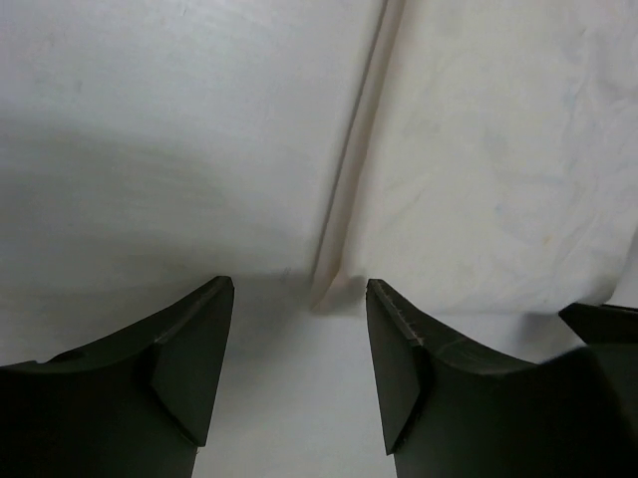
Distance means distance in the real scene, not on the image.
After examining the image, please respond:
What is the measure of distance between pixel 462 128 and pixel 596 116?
0.354 ft

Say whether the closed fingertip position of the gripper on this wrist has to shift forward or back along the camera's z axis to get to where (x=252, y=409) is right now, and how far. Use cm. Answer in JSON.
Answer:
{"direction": "forward", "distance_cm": 2.5}

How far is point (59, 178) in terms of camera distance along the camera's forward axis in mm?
107

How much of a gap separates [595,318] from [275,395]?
8.56 inches

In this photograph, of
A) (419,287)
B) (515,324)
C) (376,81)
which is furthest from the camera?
(515,324)

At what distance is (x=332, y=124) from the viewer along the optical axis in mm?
142

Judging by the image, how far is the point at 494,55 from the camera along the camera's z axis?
0.167 meters

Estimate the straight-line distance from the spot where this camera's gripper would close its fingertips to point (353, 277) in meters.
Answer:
0.031

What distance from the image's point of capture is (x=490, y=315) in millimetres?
243

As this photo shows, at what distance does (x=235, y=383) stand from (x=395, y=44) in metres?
0.148

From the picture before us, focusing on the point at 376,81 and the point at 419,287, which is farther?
the point at 419,287

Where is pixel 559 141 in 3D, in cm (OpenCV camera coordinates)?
(13.6, -5.5, 21.1)

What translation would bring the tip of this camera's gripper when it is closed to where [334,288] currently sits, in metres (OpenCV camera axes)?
(0.015, 0.003, 0.019)

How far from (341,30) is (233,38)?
0.038 metres

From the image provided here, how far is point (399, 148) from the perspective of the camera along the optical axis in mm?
159

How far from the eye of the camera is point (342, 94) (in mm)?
139

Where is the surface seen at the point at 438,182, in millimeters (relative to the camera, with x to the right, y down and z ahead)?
(57, -27, 176)

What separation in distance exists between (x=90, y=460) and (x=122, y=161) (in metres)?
0.080

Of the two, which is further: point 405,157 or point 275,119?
point 405,157

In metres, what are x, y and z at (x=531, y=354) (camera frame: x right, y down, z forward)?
(0.166, 0.084, 0.292)

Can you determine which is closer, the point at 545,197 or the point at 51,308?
the point at 51,308

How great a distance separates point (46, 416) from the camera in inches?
2.06

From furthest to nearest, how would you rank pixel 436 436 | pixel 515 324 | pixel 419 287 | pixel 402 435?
pixel 515 324 → pixel 419 287 → pixel 402 435 → pixel 436 436

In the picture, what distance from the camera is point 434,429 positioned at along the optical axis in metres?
0.069

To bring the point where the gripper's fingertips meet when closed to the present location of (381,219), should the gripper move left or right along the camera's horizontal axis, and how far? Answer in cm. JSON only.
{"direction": "right", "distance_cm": 3.5}

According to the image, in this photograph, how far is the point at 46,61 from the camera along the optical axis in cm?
9.7

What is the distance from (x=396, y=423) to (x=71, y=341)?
0.103m
